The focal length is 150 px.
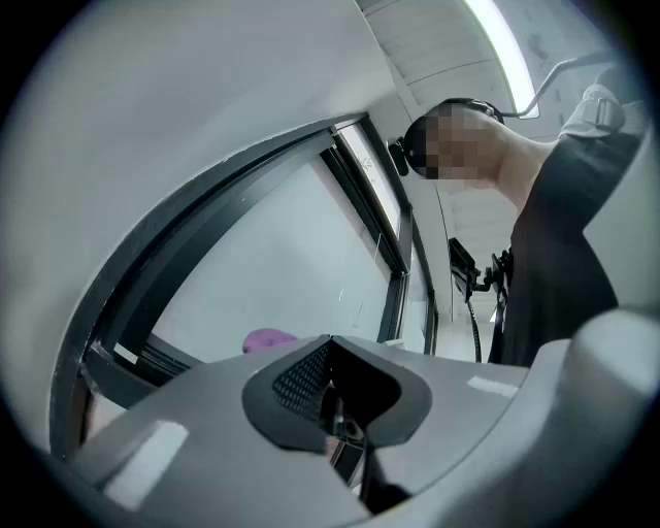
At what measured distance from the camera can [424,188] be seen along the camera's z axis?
1346mm

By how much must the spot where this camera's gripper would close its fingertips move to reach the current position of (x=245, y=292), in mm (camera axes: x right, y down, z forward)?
(-187, 8, 194)

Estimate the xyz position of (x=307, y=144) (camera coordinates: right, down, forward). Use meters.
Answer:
(-0.066, -0.349, 0.391)

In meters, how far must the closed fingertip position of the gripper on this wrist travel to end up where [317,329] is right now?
0.382

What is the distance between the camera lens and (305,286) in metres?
0.444

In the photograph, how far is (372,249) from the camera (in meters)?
0.810

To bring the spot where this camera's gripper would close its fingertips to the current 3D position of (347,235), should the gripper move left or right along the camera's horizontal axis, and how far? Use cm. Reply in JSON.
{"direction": "right", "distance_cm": 6.2}

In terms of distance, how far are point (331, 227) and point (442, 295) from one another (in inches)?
115.68

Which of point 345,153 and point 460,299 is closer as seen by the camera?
point 345,153

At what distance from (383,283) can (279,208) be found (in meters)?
0.706

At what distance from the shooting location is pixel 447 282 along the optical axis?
7.220 feet

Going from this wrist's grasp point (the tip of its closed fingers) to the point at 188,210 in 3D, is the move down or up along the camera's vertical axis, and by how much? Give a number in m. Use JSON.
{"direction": "up", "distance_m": 0.133}

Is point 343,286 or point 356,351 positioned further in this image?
point 343,286

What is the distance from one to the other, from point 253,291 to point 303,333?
0.191 metres

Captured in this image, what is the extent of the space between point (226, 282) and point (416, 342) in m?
2.056

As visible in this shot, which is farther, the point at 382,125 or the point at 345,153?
the point at 382,125

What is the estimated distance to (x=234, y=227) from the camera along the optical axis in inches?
11.75

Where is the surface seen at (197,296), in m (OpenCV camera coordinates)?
(-0.236, 0.059, 0.225)

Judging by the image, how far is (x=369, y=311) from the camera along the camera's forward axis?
729 millimetres

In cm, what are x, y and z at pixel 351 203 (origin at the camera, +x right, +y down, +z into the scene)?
(9.6, -27.6, 68.8)

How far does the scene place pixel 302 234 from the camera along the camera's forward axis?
45.5 cm

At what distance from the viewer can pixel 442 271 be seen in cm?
207.8

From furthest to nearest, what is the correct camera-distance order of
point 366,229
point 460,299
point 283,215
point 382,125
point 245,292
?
point 460,299 → point 382,125 → point 366,229 → point 283,215 → point 245,292

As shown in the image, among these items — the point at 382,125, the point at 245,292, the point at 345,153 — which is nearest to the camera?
the point at 245,292

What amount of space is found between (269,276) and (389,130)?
1.536m

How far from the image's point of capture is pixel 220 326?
0.248 m

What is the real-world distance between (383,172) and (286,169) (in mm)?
1357
